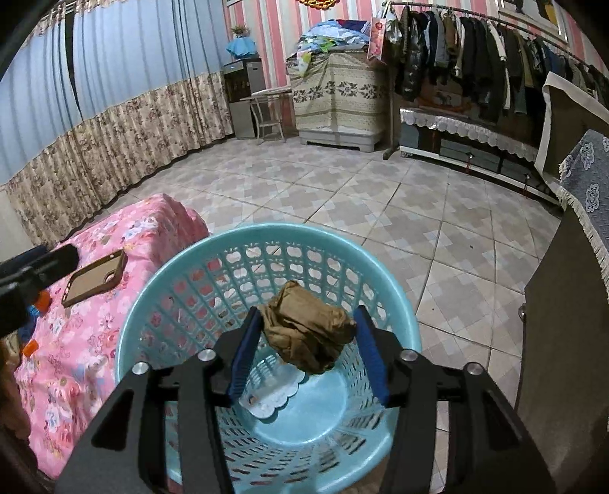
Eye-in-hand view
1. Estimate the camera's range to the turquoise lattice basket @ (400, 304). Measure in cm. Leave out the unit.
15.5
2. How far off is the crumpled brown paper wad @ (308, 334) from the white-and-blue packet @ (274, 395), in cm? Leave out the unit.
28.0
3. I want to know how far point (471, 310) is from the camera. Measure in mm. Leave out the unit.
640
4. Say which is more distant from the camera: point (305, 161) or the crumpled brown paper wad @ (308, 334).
point (305, 161)
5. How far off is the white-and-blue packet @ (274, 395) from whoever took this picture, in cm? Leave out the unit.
31.0
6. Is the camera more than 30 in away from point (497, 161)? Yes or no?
Yes
